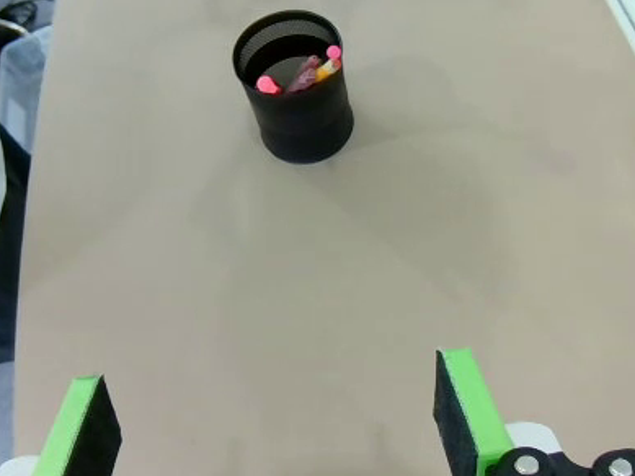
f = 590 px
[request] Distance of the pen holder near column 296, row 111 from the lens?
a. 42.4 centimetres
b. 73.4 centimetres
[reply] a
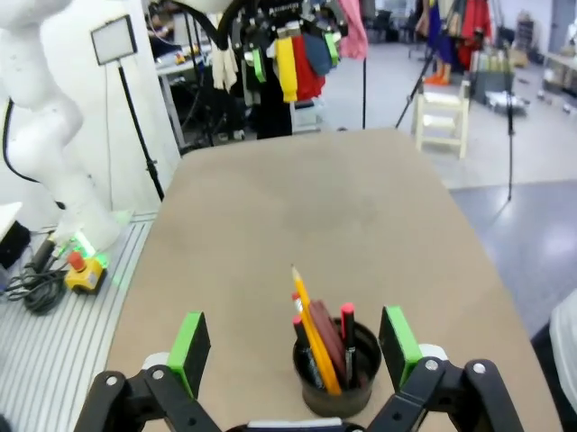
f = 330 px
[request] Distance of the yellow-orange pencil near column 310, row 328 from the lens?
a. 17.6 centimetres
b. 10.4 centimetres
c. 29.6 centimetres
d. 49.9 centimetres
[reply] c
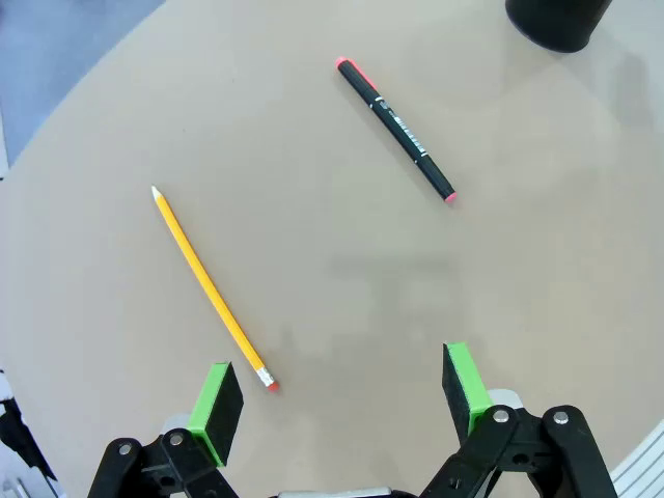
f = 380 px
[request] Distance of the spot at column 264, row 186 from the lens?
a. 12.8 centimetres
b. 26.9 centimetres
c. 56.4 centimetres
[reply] b
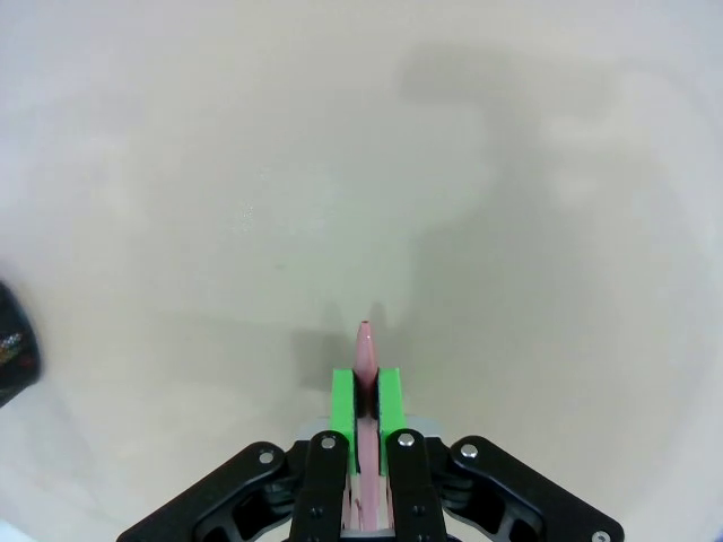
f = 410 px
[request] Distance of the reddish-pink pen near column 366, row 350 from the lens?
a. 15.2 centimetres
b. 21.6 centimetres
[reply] a
